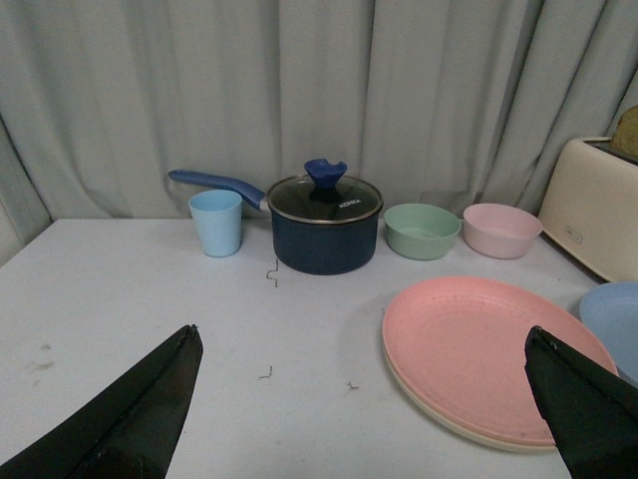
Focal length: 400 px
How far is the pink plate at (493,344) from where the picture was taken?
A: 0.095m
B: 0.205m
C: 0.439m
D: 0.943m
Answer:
C: 0.439m
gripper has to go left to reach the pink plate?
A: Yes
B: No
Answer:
B: No
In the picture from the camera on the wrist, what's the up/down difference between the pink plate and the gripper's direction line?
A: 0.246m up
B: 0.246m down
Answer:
B: 0.246m down
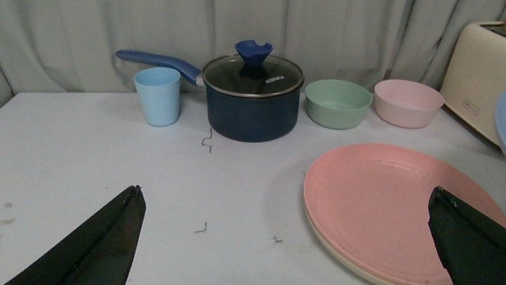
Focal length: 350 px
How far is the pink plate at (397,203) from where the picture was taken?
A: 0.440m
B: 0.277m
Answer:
A: 0.440m
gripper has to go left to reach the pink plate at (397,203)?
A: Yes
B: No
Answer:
B: No
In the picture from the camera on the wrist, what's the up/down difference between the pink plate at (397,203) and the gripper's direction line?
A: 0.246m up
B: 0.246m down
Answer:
B: 0.246m down
